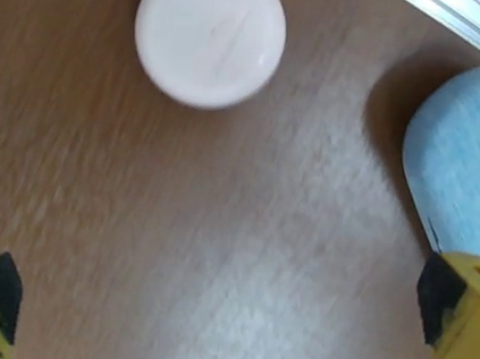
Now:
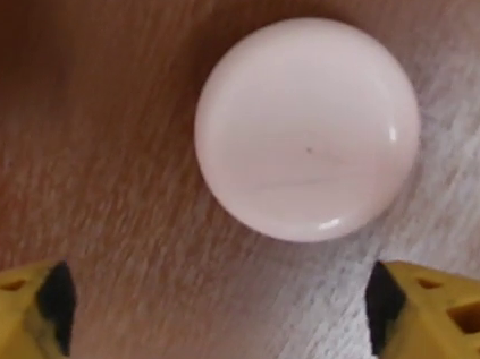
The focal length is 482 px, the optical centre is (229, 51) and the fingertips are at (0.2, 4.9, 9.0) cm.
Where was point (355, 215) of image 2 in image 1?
[235, 91]
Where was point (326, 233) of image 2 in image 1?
[216, 100]
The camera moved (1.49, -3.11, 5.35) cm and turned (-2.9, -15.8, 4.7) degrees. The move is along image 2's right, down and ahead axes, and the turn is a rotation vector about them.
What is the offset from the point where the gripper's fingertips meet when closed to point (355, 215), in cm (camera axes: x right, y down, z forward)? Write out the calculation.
In image 1: (235, 91)
Lens distortion: too large to triangulate
Estimated depth ≈ 9.2 cm
Right of the camera ≈ 2.6 cm
Down from the camera ≈ 3.4 cm
From the fingertips = (right, down, depth) - fingertips = (2.6, 3.4, 9.2) - (0.2, 4.9, 9.0) = (2.4, -1.5, 0.2) cm
Would closing now pinch that exact spot? maybe
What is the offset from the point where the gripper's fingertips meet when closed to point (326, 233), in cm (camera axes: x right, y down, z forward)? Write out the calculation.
In image 1: (216, 100)
Lens distortion: too large to triangulate
Estimated depth ≈ 9.4 cm
Right of the camera ≈ 2.0 cm
Down from the camera ≈ 3.9 cm
From the fingertips = (right, down, depth) - fingertips = (2.0, 3.9, 9.4) - (0.2, 4.9, 9.0) = (1.8, -1.0, 0.4) cm
Would closing now pinch that exact spot? maybe
